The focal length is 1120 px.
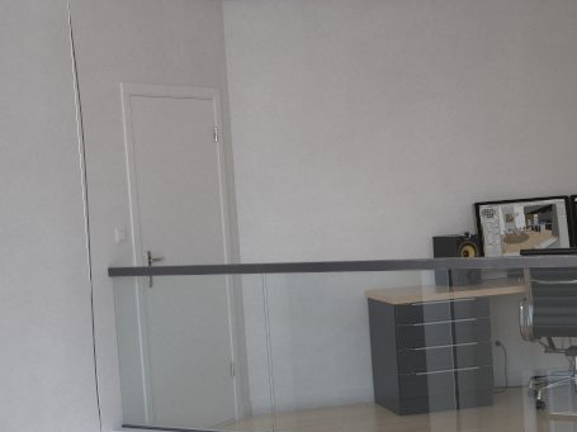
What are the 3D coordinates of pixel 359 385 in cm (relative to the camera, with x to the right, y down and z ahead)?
(34, 82, 544)

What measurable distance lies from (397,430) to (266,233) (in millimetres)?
2303

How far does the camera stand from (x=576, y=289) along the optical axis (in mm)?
4867

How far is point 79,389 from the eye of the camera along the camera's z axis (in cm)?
595

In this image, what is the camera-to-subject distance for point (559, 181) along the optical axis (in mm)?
7847

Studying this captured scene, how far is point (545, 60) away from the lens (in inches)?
308

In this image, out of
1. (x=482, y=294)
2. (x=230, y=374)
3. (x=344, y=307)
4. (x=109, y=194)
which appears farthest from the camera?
(x=109, y=194)

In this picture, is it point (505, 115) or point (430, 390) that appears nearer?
point (430, 390)

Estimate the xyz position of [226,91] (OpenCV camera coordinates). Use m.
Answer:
(-0.40, -0.80, 7.27)

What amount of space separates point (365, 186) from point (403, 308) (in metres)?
2.31

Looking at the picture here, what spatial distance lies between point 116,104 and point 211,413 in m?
1.81

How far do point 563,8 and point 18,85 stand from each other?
13.1 feet

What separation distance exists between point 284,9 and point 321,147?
3.05 feet

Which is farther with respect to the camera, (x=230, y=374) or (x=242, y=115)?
(x=242, y=115)

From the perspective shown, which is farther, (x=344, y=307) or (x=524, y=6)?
(x=524, y=6)

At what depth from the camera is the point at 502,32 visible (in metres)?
7.74

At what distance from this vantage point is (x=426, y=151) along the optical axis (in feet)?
25.0

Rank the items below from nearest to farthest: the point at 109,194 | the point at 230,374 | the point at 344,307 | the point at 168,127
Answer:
the point at 344,307, the point at 230,374, the point at 109,194, the point at 168,127

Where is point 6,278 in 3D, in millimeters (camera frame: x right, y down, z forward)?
(-1401, 309, 5540)

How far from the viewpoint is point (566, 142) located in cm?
786

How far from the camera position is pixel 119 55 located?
6.37 metres

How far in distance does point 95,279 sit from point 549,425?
100 inches

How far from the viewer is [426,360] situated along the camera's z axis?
5250 millimetres
